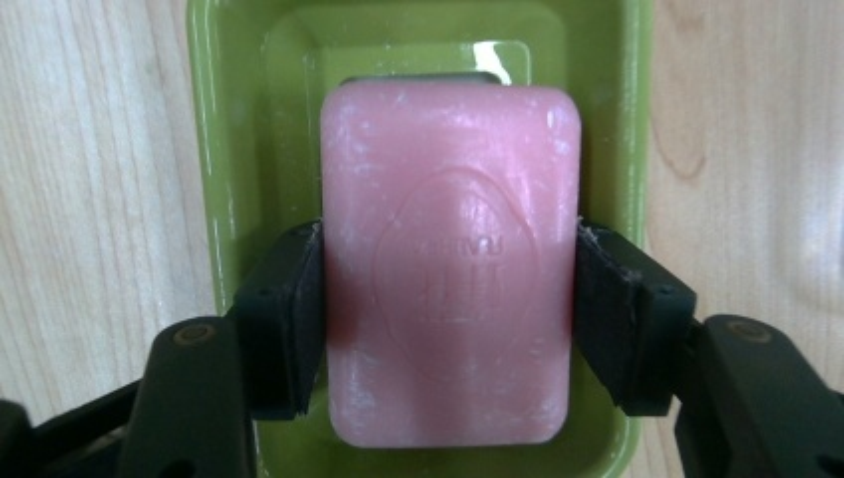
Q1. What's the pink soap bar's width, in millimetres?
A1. approximately 42 millimeters

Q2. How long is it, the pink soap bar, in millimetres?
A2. approximately 62 millimeters

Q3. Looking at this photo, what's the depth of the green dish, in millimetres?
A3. approximately 97 millimeters

